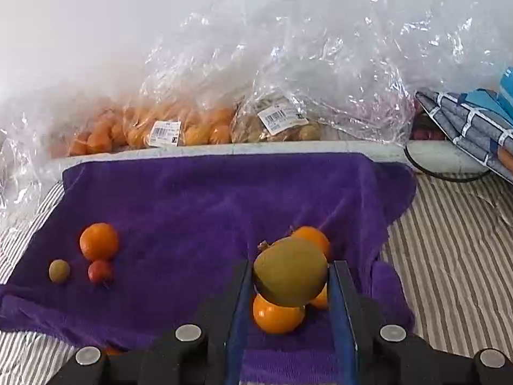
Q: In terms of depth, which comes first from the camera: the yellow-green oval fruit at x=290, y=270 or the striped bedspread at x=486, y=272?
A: yellow-green oval fruit
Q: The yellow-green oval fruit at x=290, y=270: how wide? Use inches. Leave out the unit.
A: 1.0
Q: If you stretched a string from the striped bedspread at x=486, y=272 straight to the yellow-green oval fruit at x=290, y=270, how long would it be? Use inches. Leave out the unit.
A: 8.3
